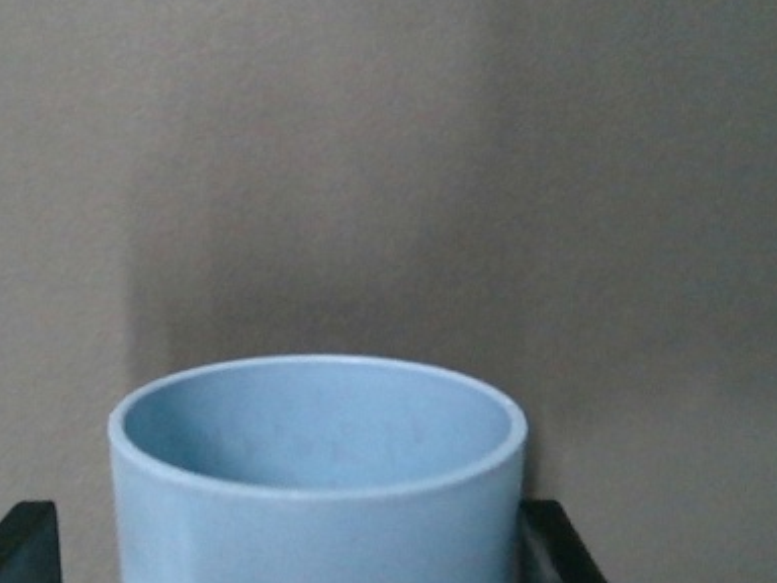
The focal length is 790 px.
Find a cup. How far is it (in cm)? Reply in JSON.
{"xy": [316, 507], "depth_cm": 11.6}
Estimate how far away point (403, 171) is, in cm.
18.1
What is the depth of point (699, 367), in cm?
17.8
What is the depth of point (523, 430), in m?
0.145
